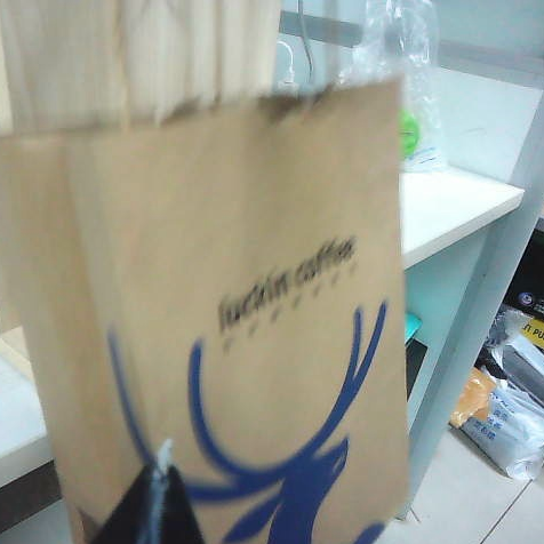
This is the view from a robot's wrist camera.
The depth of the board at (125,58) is 0.263 meters.
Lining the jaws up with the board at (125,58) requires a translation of 0.037 meters left and 0.048 meters up.
